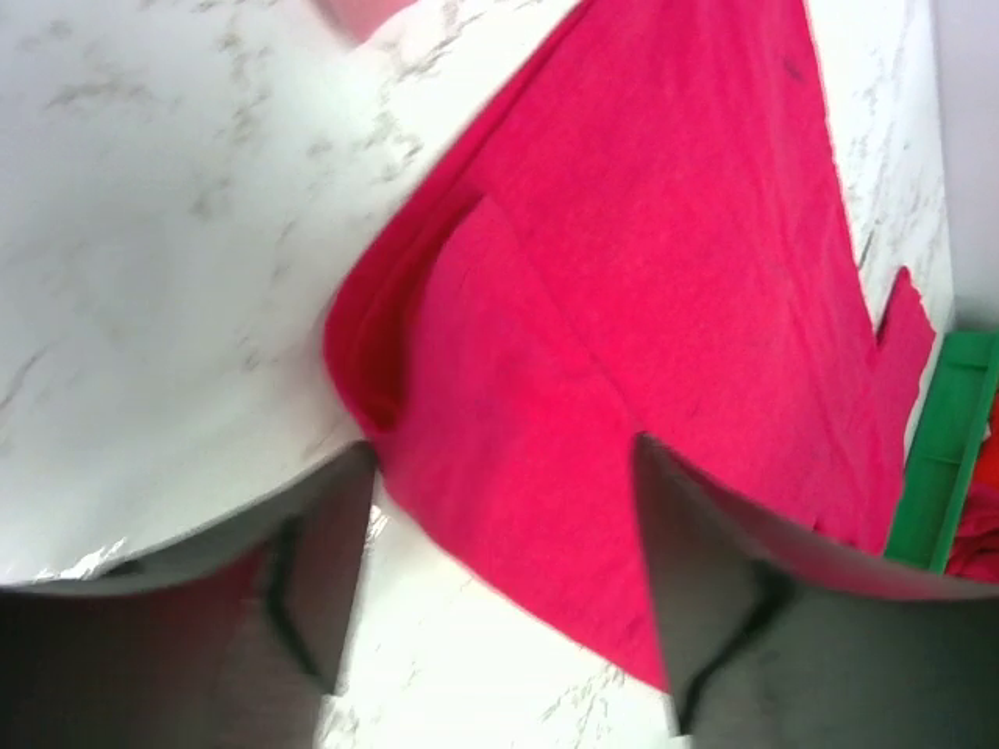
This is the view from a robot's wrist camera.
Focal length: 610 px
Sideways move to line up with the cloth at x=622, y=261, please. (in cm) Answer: To line the gripper up with the cloth at x=622, y=261, it needs to move 4.9 centimetres right.
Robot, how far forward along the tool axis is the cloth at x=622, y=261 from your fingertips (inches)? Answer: In the gripper's forward direction, the gap from the tips to the cloth at x=622, y=261 measures 4.7 inches.
